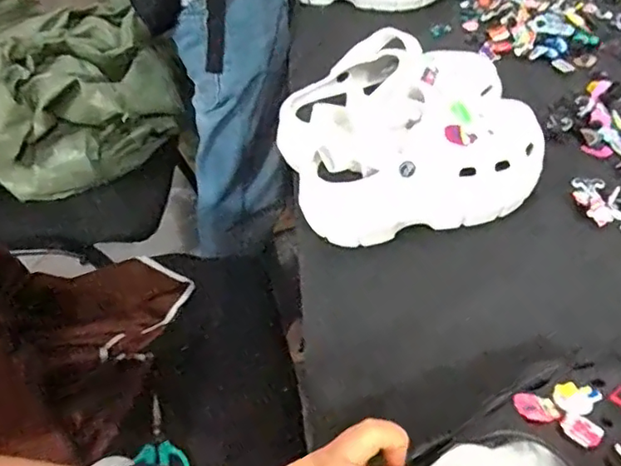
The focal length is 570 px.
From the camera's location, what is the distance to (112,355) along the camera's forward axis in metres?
0.850

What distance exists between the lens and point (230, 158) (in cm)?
104.7

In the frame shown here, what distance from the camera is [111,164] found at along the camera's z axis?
3.961 ft

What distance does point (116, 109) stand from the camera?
3.558ft

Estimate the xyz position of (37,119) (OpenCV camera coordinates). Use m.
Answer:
(-0.505, -0.210, 1.048)

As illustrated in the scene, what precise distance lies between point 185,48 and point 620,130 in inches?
25.09

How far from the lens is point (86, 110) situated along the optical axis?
1.048m

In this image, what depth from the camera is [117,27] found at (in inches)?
49.59

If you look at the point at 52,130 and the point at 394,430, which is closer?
the point at 394,430

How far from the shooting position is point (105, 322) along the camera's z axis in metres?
0.856

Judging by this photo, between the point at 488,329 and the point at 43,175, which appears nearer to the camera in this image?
the point at 488,329

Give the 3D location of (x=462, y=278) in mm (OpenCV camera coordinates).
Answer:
(135, 40, 501)

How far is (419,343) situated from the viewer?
479mm

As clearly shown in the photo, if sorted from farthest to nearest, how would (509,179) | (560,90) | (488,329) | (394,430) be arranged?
(560,90) > (509,179) > (488,329) > (394,430)

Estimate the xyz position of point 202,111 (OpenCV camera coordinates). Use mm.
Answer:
(-184, -207, 962)

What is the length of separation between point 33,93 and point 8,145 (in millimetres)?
105

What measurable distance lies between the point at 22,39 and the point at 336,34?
0.660 meters

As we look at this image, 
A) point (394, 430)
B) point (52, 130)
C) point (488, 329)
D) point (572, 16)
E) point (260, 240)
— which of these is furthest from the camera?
point (260, 240)

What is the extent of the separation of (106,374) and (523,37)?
29.67 inches

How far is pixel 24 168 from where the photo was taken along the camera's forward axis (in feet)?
3.625

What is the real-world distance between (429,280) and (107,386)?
0.552m

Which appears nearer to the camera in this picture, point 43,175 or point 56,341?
point 56,341

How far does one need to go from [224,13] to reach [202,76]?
119 millimetres
